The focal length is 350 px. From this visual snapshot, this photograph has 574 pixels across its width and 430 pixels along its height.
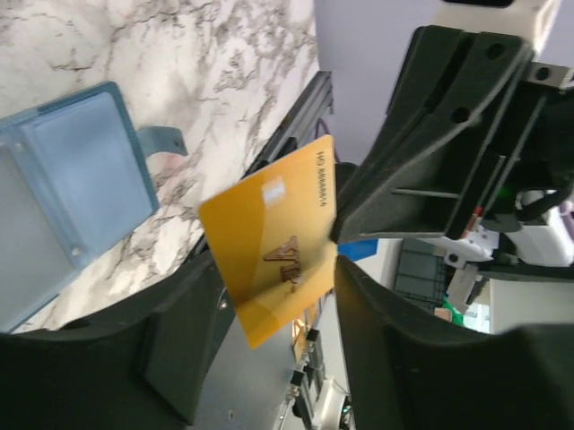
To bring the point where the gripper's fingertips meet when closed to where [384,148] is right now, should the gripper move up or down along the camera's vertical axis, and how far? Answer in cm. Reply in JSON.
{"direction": "up", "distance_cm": 5.1}

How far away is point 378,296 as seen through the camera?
0.09 m

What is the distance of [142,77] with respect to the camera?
0.26 m

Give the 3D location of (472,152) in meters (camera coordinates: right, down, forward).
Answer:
(0.091, -0.033, 0.173)

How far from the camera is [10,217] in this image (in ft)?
0.60

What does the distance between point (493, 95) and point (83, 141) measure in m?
0.23

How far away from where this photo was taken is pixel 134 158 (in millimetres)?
253

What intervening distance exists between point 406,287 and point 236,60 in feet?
8.61

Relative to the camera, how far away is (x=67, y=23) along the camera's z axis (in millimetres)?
204

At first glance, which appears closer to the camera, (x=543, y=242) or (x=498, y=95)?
(x=498, y=95)

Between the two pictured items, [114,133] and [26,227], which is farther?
[114,133]

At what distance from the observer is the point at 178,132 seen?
0.26 meters

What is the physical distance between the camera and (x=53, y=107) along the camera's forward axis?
0.662 feet

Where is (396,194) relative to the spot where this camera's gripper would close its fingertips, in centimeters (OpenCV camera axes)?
(5.7, -3.0, 1.5)

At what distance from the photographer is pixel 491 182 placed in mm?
182

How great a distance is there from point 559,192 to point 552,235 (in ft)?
0.44

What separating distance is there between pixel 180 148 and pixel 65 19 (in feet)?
0.33

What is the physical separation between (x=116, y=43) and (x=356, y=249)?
31.09 inches

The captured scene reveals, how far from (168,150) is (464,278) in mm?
631

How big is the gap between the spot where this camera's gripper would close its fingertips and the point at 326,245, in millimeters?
23

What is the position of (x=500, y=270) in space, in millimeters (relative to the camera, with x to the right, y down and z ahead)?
(295, 71, 488)

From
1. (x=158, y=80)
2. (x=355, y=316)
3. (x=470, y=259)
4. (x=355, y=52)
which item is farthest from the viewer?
(x=355, y=52)

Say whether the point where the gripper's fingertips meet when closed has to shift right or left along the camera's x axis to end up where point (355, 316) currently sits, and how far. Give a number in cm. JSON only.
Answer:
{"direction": "right", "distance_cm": 2.2}

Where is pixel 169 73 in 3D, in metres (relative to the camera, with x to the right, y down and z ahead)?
(-0.099, -0.120, 0.287)

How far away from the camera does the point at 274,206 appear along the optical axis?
0.12 meters

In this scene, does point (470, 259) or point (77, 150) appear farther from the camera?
point (470, 259)

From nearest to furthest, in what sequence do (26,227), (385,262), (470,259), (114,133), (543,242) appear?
(26,227)
(114,133)
(543,242)
(470,259)
(385,262)
